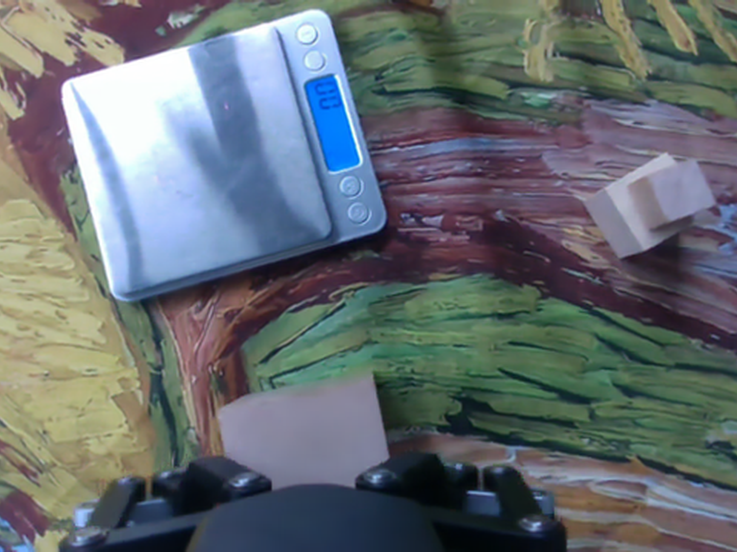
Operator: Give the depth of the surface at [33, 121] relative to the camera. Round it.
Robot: 32 centimeters
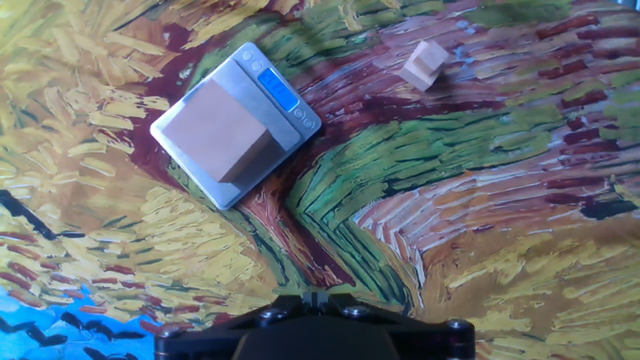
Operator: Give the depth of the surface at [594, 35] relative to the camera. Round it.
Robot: 44 centimeters
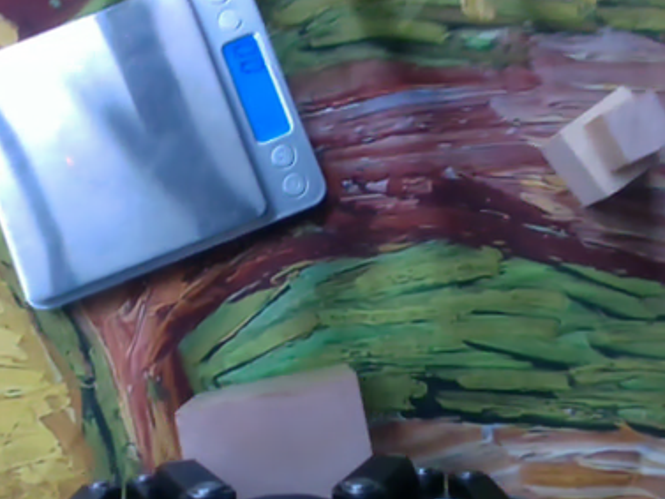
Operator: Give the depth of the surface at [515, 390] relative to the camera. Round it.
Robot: 31 centimeters
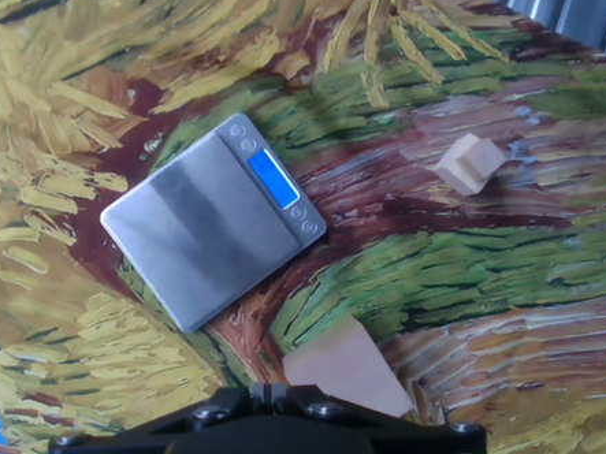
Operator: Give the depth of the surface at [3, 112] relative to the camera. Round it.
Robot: 43 centimeters
